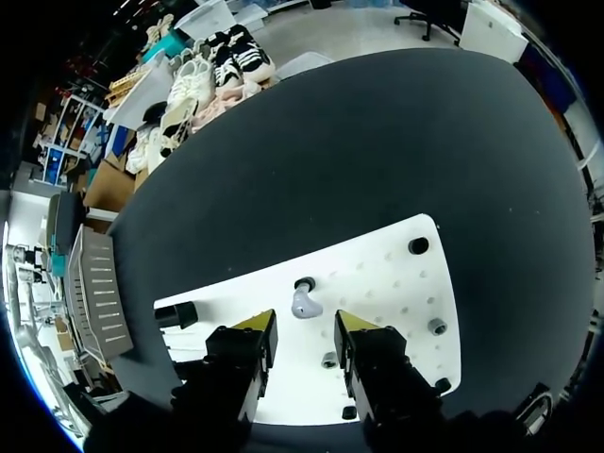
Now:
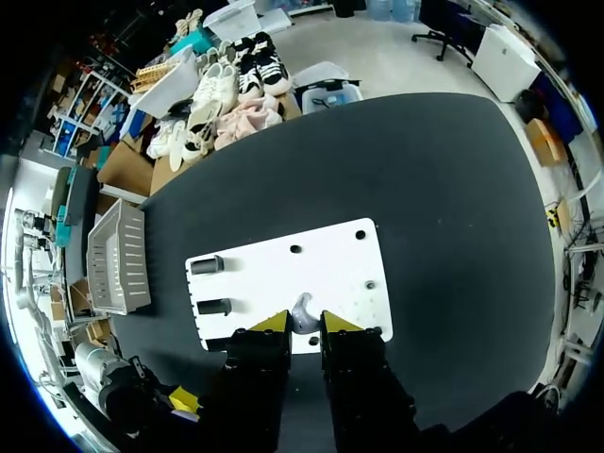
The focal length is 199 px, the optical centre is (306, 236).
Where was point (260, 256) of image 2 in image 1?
[251, 296]
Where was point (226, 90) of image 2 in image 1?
[201, 86]
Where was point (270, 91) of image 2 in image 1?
[250, 77]
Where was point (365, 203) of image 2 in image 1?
[416, 190]
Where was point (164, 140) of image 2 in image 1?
[141, 151]
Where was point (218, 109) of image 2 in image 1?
[194, 108]
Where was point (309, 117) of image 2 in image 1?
[303, 77]
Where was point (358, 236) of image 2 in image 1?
[416, 249]
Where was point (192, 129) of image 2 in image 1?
[165, 133]
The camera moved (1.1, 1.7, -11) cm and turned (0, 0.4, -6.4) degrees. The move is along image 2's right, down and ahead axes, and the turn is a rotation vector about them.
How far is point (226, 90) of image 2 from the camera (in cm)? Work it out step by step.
Same point in image 1: (201, 86)
Lens distortion: too large to triangulate
Depth: about 58.0 cm
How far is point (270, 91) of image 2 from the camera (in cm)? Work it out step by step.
Same point in image 1: (250, 77)
Lens distortion: too large to triangulate
Depth: about 54.7 cm
